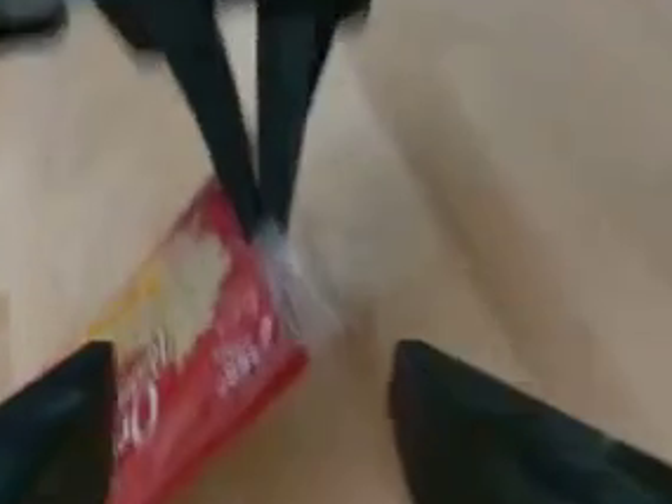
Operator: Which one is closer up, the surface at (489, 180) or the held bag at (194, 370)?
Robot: held bag at (194, 370)
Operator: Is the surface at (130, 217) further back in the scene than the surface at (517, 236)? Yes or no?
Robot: Yes.
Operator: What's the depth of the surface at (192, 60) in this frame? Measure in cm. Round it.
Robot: 19
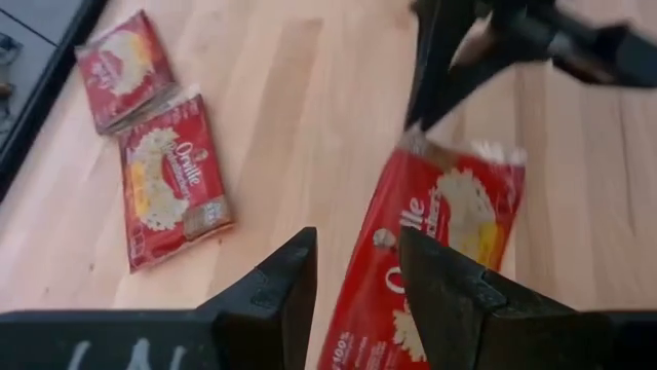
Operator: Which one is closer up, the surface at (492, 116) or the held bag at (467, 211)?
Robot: held bag at (467, 211)
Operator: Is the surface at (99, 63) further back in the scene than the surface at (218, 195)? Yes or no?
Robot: Yes.
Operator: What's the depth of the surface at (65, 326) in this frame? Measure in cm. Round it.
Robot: 3
